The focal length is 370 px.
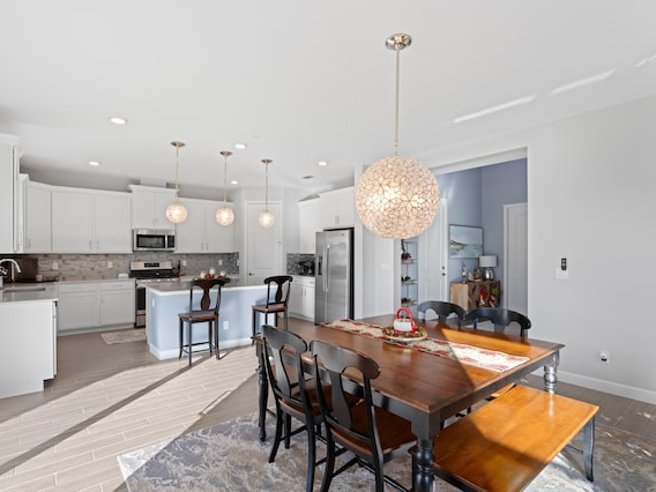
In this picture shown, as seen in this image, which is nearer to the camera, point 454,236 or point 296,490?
point 296,490

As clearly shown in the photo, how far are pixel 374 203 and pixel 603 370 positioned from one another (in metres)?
2.95

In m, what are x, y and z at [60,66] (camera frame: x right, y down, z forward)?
(-2.00, -1.35, 2.80)

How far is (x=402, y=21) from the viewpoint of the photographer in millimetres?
2239

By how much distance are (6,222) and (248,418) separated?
120 inches

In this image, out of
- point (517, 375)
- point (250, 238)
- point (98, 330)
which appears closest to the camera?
point (517, 375)

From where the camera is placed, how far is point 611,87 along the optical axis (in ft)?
10.2

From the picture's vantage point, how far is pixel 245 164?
589 centimetres

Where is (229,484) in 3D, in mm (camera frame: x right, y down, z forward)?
(-586, 1416, 2219)

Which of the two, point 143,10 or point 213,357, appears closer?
point 143,10

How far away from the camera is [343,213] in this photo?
648 cm

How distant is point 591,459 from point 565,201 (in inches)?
98.7

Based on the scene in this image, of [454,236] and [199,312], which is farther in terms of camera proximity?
[454,236]

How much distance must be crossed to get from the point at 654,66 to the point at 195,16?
327cm

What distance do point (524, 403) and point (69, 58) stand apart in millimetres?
3833

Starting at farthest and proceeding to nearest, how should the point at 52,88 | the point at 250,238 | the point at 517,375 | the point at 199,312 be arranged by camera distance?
the point at 250,238 > the point at 199,312 > the point at 52,88 > the point at 517,375

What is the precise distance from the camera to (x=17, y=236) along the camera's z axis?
3762 mm

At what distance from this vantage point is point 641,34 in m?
2.36

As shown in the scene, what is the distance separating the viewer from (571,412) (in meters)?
2.11

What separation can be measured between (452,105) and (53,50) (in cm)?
320

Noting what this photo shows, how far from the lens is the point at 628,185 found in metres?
3.40

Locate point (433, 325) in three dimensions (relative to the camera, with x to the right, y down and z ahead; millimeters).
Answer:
(861, 644, 3038)

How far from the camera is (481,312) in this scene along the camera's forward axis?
301 centimetres
